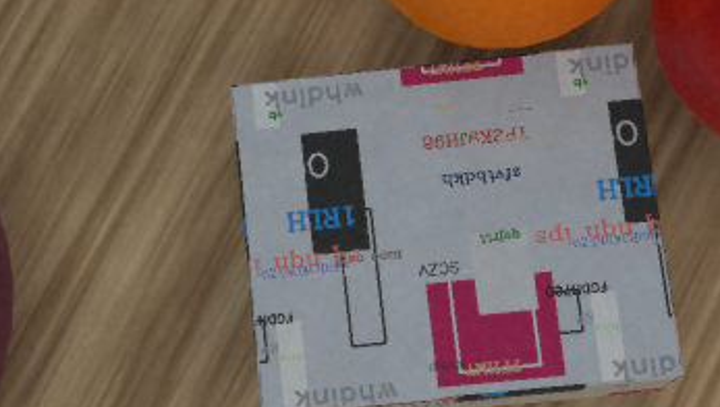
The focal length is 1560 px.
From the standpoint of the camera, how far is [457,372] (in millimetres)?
414

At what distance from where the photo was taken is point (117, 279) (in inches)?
17.65

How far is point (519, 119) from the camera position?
43.1 cm

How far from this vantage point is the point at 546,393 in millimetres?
422

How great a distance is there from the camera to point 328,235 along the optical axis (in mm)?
422

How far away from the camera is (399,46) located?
46.7cm

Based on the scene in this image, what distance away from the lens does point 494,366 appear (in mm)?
415

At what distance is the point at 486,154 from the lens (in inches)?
16.86
